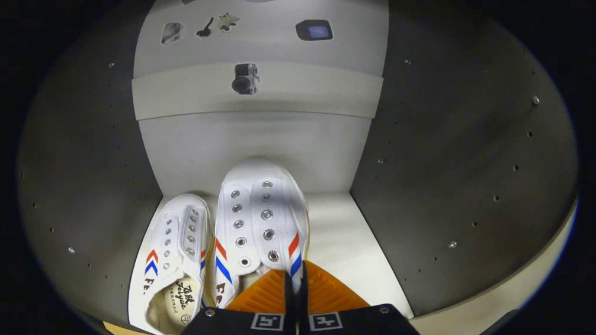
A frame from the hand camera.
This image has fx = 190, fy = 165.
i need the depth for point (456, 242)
11 cm
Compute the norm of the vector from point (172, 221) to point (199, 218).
3 cm
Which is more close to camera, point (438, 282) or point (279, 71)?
point (438, 282)
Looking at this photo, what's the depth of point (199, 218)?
20 cm
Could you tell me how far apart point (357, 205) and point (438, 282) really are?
20 cm
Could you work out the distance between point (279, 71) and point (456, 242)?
28 cm
